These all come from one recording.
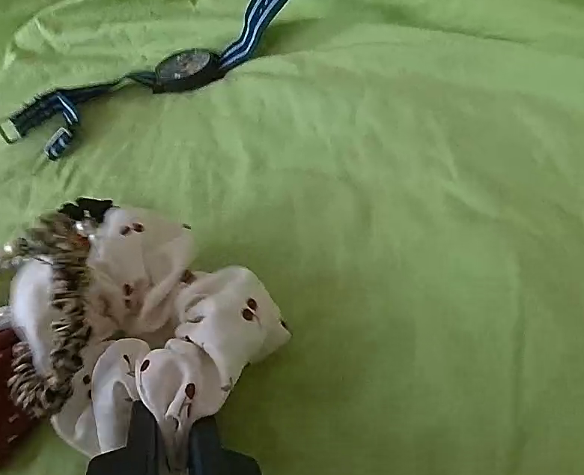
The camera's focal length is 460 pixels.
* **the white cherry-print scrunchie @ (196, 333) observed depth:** 12 cm
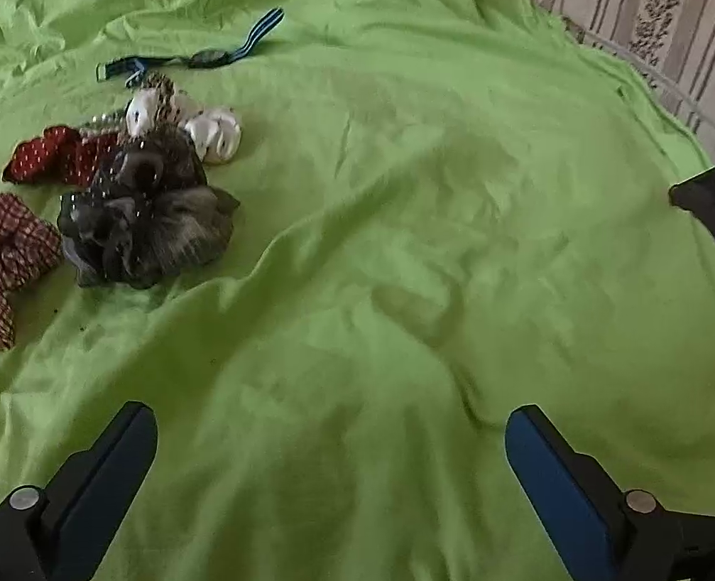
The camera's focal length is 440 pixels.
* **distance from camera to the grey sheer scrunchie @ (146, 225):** 18 cm
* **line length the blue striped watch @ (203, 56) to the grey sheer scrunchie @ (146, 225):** 33 cm
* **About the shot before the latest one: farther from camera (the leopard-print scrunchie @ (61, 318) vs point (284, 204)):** point (284, 204)
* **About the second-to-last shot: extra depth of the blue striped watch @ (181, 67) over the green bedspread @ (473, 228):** 12 cm
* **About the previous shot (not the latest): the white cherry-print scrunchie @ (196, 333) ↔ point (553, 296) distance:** 11 cm
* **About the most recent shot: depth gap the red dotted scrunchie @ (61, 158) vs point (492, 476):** 10 cm
